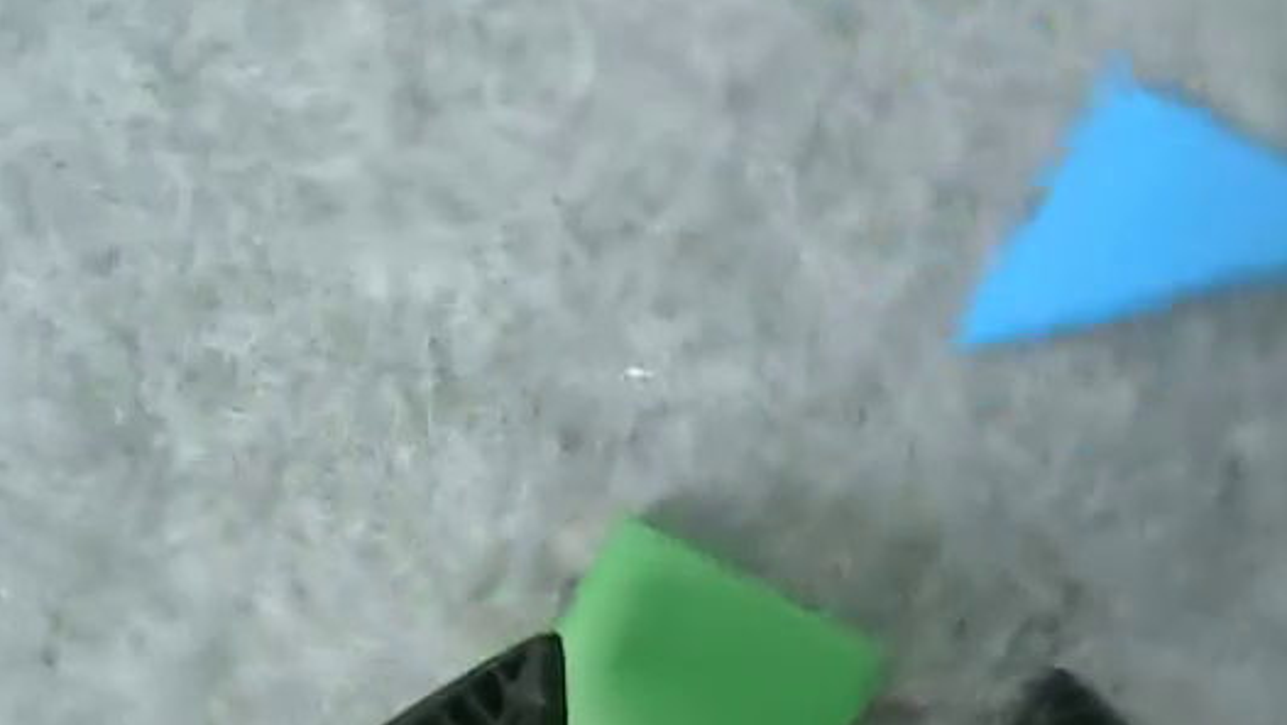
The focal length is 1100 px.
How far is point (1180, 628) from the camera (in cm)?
13.0
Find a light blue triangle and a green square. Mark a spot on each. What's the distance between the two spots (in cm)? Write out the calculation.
Light blue triangle: at (1165, 206), depth ≈ 11.9 cm
Green square: at (718, 694), depth ≈ 13.1 cm
Gap across the image ≈ 7.2 cm
Depth gap = 13.1 − 11.9 = 1.2 cm
Distance = √(gap across the image² + depth gap²) = √(7.2² + 1.2²) = 7.3 cm
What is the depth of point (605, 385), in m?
0.14
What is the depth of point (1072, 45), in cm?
12.9
